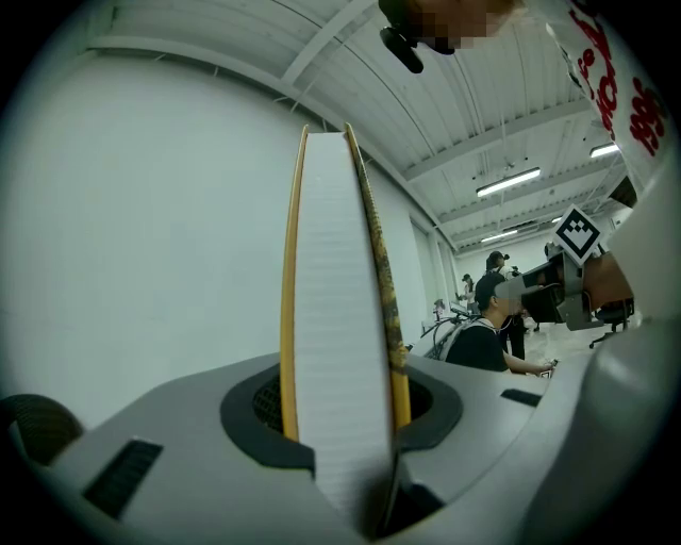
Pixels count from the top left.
The distance from the camera to point 453,162 is 5 feet.
The distance from the camera to point 467,249 is 15 feet.
The scene depth at point 472,181 is 7 feet.
Seen from the camera, point 266,318 lies at a depth of 2 feet.
Out of point 430,205 and point 403,202, the one further from the camera is point 430,205.
The estimated depth of point 247,194 from the camera is 2 feet.
